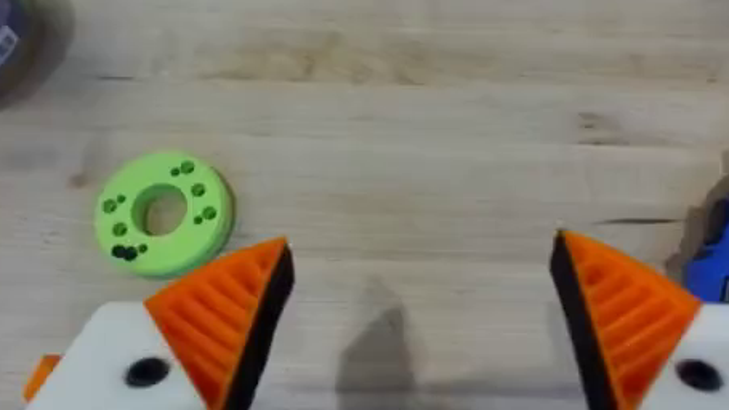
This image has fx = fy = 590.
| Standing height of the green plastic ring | 0.021 metres. |
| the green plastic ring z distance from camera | 0.397 metres. |
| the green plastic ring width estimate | 0.092 metres. |
